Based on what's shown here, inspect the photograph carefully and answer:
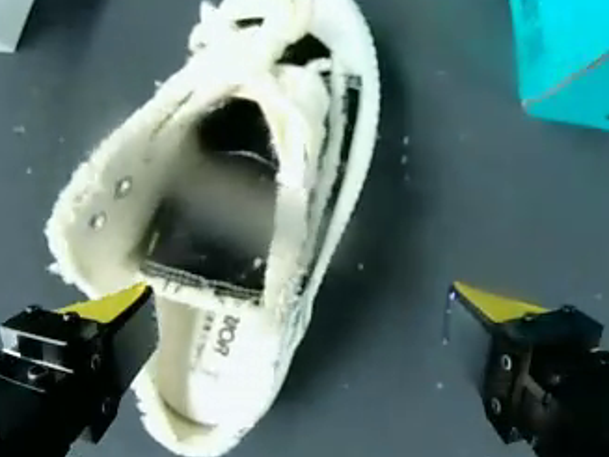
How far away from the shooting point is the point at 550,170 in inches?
8.15

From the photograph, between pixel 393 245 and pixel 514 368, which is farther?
pixel 393 245

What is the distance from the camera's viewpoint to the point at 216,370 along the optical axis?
0.20 metres

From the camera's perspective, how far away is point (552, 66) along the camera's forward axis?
16.1 centimetres

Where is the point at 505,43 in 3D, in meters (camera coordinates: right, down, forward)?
(0.130, -0.111, 0.206)

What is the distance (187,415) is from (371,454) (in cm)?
11.6

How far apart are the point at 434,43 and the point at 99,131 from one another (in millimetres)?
220

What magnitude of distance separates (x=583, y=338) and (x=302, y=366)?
0.17 m

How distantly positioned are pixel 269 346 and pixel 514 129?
18.3 centimetres

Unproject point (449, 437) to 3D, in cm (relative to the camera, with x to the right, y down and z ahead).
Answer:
(9.1, 13.8, 21.6)

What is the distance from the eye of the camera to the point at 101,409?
0.253 feet

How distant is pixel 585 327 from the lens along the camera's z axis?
0.248ft

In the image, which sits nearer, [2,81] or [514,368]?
[514,368]

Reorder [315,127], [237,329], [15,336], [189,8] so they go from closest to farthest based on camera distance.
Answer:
[15,336]
[315,127]
[237,329]
[189,8]

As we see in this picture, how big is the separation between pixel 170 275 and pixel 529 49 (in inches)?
8.75

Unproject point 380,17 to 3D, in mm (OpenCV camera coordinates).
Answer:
(47, -126, 211)

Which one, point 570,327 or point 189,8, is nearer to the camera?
point 570,327

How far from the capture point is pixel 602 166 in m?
0.20

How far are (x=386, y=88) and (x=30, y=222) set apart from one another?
25.5 cm

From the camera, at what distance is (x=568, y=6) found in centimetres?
13.5

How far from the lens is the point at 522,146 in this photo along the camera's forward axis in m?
0.21

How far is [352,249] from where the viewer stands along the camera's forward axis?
0.708 ft

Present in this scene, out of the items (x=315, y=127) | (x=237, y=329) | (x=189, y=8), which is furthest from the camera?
(x=189, y=8)
